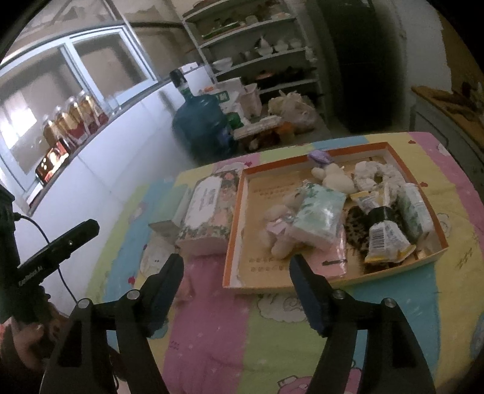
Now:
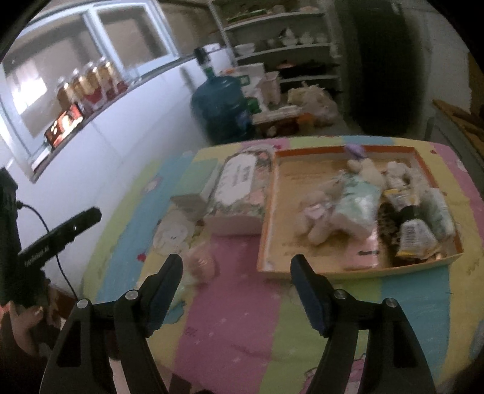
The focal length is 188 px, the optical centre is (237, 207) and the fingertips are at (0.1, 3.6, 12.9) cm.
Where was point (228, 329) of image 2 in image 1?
[205, 343]
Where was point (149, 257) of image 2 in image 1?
[138, 280]
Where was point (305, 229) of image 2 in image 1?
[269, 245]
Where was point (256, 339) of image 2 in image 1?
[229, 351]
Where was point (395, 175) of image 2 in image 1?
[364, 176]
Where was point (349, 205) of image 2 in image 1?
[306, 217]
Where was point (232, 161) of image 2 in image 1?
[201, 185]
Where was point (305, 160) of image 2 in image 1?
[273, 173]
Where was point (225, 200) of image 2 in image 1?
[192, 224]
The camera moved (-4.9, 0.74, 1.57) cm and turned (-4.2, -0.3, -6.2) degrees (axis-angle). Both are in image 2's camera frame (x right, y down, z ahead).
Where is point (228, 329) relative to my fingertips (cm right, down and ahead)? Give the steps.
In image 1: (205, 343)
Lens distortion: too large to triangulate
Depth by eye ~ 19.7 cm
Right of the camera ~ -1.2 cm
Down from the camera ~ 15.1 cm
From the fingertips = (right, down, depth) - fingertips = (-1.2, 15.1, 19.7) - (0.1, 3.6, 12.9) = (-1.3, 11.5, 6.8) cm
Would closing now pinch that exact spot? no
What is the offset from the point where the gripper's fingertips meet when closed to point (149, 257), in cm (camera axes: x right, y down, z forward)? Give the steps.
In image 1: (138, 280)
Lens distortion: too large to triangulate
Depth by eye ~ 31.6 cm
Right of the camera ~ -16.6 cm
Down from the camera ~ 9.3 cm
From the fingertips = (right, down, depth) - fingertips = (-16.6, 9.3, 31.6) - (0.1, 3.6, 12.9) = (-16.7, 5.7, 18.7) cm
Would closing now pinch that exact spot? no
